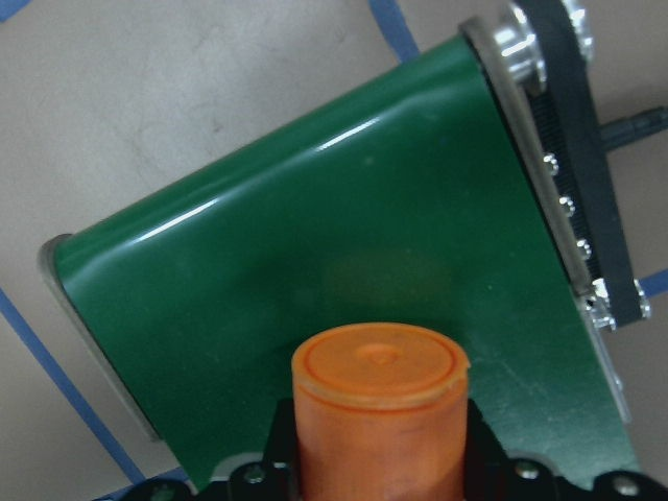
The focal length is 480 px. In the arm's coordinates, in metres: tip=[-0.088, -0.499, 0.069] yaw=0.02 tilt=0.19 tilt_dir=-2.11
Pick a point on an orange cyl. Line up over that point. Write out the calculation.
Orange cyl: at (379, 388)
Where the gripper would land: (374, 416)
Error right in the picture ~ 0.003 m
Error up in the picture ~ 0.035 m
Picture right, in the arm's axes = (cos(yaw), sin(yaw)) = (cos(0.02), sin(0.02)) = (1.000, 0.020)
Picture up, in the arm's axes = (-sin(yaw), cos(yaw)) = (-0.020, 1.000)
Move = error right * picture right + error up * picture up = 0.003 * (1.000, 0.020) + 0.035 * (-0.020, 1.000) = (0.002, 0.035) m
New position = tip + move = (-0.088, -0.499) + (0.002, 0.035) = (-0.086, -0.464) m
Distance to move = sqrt(0.002**2 + 0.035**2) = 0.035 m
Lined up already (within 0.02 m)? 0.035 >= 0.02, so no
